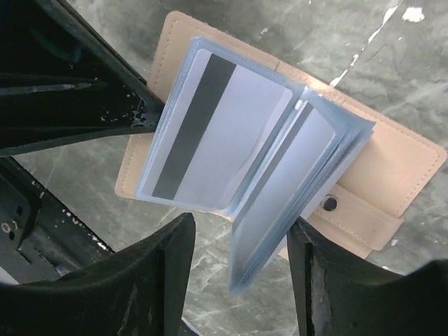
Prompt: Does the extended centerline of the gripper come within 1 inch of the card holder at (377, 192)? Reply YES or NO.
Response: NO

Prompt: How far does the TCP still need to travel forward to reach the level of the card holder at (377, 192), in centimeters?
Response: 2.2

